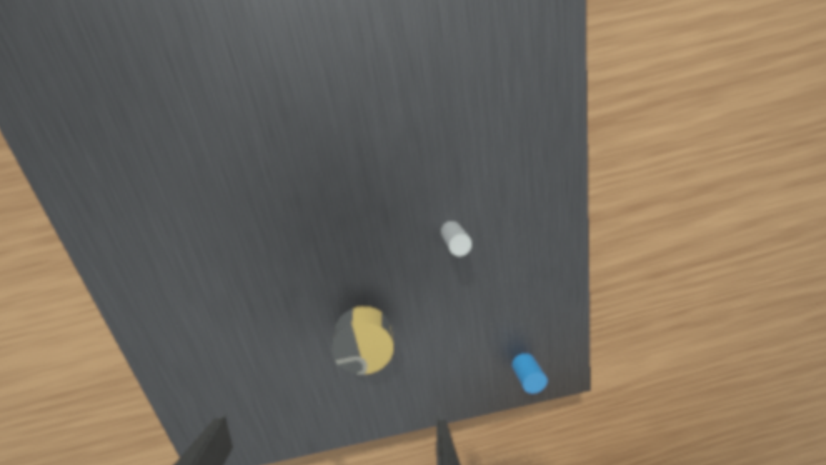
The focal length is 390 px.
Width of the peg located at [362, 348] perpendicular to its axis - 0.9 inches
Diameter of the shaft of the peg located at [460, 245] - 0.3 inches
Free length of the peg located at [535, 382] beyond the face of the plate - 0.5 inches
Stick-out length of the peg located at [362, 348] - 0.5 inches
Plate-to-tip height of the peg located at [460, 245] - 0.6 inches
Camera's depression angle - 72 degrees
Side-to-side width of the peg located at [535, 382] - 0.4 inches
